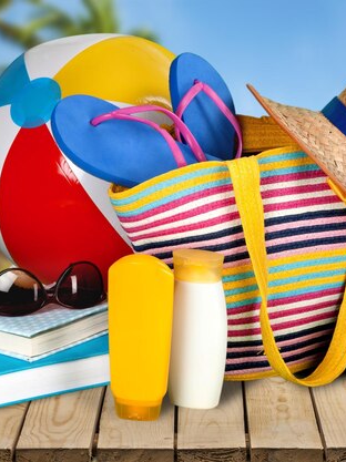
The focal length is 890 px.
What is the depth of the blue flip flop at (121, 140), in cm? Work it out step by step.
Endpoints: (59, 101), (171, 170)
Real size ≈ 20.9 cm
Apparent size = √((171 - 59)² + (170 - 101)²) = 132 px
Depth = focal length · real size / apparent size = 890 · 20.9 / 132 = 140.9 cm
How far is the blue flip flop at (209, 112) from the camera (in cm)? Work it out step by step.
Endpoints: (172, 61), (238, 151)
Real size ≈ 20.0 cm
Apparent size = √((238 - 172)² + (151 - 61)²) = 112 px
Depth = focal length · real size / apparent size = 890 · 20.0 / 112 = 158.9 cm
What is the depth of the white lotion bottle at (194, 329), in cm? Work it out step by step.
Endpoints: (201, 250), (196, 409)
Real size ≈ 24.3 cm
Apparent size = √((201 - 196)² + (409 - 250)²) = 159 px
Depth = focal length · real size / apparent size = 890 · 24.3 / 159 = 136.0 cm
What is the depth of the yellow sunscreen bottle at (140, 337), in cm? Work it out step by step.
Endpoints: (140, 253), (140, 420)
Real size ≈ 24.7 cm
Apparent size = 420 - 253 = 167 px
Depth = focal length · real size / apparent size = 890 · 24.7 / 167 = 131.6 cm
